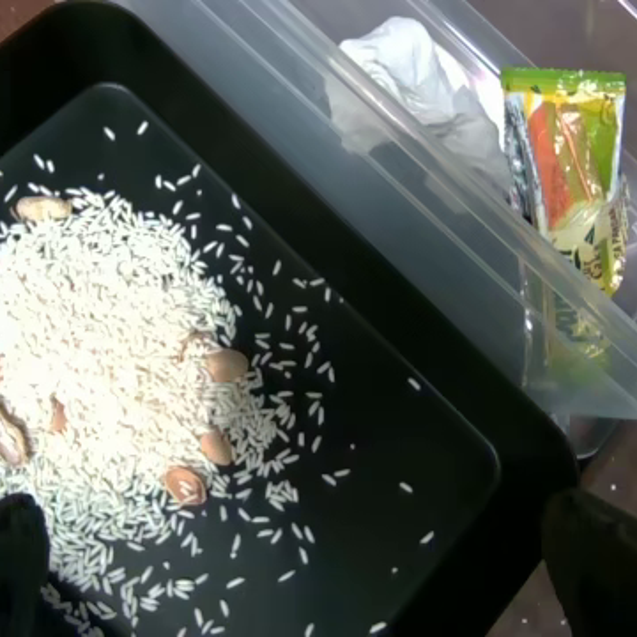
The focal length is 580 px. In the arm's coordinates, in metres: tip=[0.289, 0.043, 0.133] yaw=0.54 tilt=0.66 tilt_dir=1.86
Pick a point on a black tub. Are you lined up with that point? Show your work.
Black tub: pixel (453, 436)
Going straight down, the gripper lands at: (220, 465)
Error right in the picture ≈ 0.100 m
Error up in the picture ≈ 0.013 m
Picture right, in the arm's axes = (cos(yaw), sin(yaw)) = (cos(0.54), sin(0.54)) = (0.858, 0.514)
Picture up, in the arm's axes = (-sin(yaw), cos(yaw)) = (-0.514, 0.858)
Move = error right × picture right + error up × picture up = 0.100 × (0.858, 0.514) + 0.013 × (-0.514, 0.858) = (0.079, 0.063) m
Goal = tip + move = (0.289, 0.043) + (0.079, 0.063) = (0.368, 0.106) m
Length of the move = √(0.079² + 0.063²) = 0.101 m
Lined up (within 0.02 m)? 0.101 ≥ 0.02, so no
